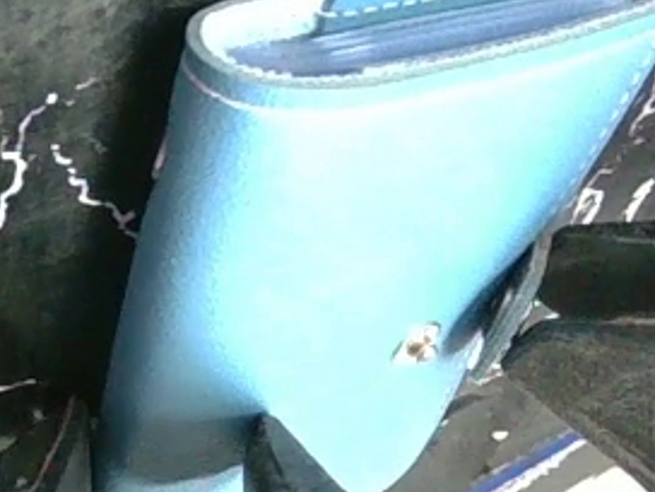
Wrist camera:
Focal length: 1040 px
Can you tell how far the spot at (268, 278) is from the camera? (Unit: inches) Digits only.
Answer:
4.8
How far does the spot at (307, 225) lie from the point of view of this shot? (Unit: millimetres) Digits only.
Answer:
118
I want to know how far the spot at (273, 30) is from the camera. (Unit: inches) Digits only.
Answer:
4.3
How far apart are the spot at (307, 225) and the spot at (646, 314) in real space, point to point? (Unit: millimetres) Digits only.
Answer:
79
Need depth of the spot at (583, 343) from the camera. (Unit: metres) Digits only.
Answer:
0.152
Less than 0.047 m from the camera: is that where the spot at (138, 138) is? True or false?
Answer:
False
